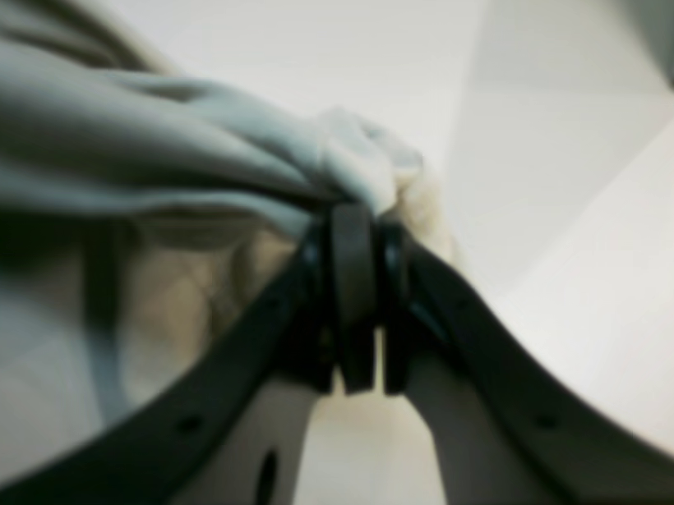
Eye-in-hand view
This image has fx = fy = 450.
Is point <45, 326> more than 11 centimetres from where the picture was taken? Answer yes or no.
Yes.
What depth would a depth sensor at the camera report for point <648, 400> in centimetres? A rough figure will do. Write numbers in words.
Twenty-eight centimetres.
Which object, point <566, 66> or point <212, 33>, has more distance to the camera?
Point <566, 66>.
What's the depth of point <523, 241> in this frame in centimetres? A rough figure will do. Write numbers in words.
Twenty-nine centimetres.
From where this photo was taken, how far away is point <424, 75> in centimetres? A rough figure will do. Write numbers in words.
Thirty centimetres.
How far does point <550, 190> lie from the point of view of this shot in centimetres? A rough figure will do. Write numbers in words.
Thirty centimetres.
